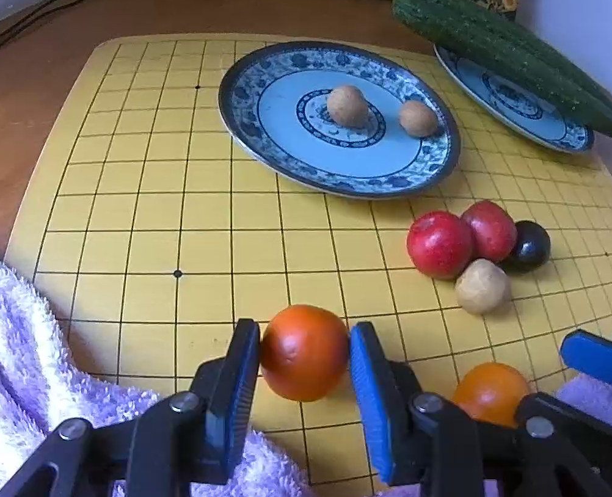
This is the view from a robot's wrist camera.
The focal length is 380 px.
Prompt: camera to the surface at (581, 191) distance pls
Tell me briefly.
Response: Roughly 244 millimetres from the viewpoint.

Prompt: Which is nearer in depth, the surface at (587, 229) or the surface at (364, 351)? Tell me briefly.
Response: The surface at (364, 351) is the nearer one.

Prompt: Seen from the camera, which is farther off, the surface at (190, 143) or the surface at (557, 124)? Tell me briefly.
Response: The more distant is the surface at (557, 124).

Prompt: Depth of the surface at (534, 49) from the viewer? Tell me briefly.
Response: Close to 269 millimetres.

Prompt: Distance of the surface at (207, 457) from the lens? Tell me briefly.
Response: The depth is 68 millimetres.

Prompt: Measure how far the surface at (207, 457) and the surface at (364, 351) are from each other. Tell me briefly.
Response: ~53 millimetres

